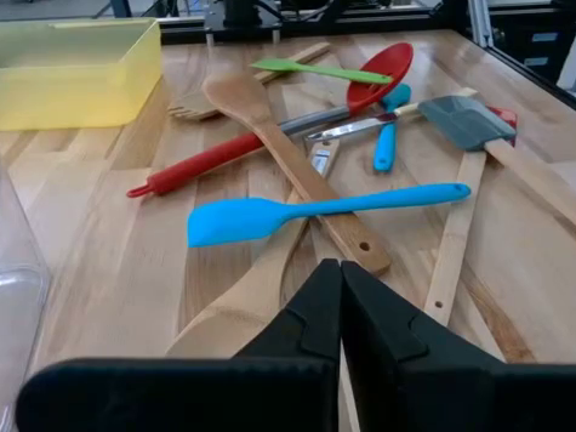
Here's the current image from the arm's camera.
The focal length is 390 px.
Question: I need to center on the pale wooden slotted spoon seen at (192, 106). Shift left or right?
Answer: To center on the pale wooden slotted spoon seen at (192, 106), the arm must translate left.

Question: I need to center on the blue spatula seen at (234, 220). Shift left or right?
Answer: To center on the blue spatula seen at (234, 220), the arm must translate left.

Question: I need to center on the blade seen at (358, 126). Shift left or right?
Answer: To center on the blade seen at (358, 126), the arm must translate right.

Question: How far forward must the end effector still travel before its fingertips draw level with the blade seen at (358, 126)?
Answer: Looking down the gripper's axis, the fingertips are behind the blade seen at (358, 126) by 301 millimeters.

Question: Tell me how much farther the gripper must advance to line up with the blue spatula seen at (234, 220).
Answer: Along where the gripper points, the separation between its tips and the blue spatula seen at (234, 220) is 148 millimeters.

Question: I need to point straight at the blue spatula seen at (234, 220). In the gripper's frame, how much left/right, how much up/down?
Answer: To center the blue spatula seen at (234, 220) on the tool axis, the gripper moves 57 millimeters left and 36 millimeters down.

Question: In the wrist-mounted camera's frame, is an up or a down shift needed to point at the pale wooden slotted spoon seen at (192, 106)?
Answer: From the wrist cam's viewpoint, getting the tool on the pale wooden slotted spoon seen at (192, 106) means going up.

